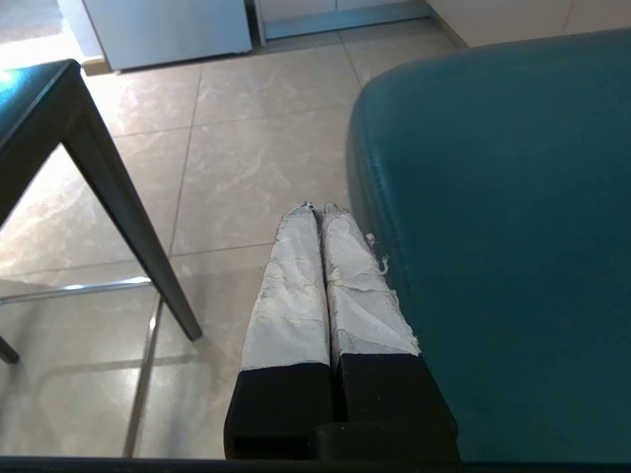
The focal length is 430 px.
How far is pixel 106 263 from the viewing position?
0.980 metres

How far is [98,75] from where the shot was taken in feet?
5.570

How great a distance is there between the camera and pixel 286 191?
3.737ft

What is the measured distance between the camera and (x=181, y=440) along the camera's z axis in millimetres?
689

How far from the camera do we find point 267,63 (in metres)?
1.687

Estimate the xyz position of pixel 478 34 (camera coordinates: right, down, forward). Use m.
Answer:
(0.428, -0.536, 1.172)

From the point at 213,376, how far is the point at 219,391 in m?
0.034

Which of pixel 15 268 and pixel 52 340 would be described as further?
pixel 15 268

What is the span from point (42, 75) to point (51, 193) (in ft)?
3.027

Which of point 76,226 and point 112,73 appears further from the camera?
point 112,73

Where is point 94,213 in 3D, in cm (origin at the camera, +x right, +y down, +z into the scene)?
(-60.2, -6.4, 111.1)

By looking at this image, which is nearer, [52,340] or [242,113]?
[52,340]

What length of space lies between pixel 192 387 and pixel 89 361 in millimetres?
224

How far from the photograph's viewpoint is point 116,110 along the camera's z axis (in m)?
1.487

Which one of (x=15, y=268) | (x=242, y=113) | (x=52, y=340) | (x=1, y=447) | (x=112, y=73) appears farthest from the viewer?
(x=112, y=73)

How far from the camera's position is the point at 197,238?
1.026 meters

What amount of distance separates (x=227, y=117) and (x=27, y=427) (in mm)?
1050

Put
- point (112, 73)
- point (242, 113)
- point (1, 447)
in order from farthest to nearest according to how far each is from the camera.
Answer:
point (112, 73) → point (242, 113) → point (1, 447)

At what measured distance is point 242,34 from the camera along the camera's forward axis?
5.657ft

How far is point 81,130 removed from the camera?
1.454 ft

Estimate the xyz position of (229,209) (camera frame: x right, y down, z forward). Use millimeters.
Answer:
(-226, -69, 1094)

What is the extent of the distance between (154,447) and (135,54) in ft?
5.122

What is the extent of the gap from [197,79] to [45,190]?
72.4cm
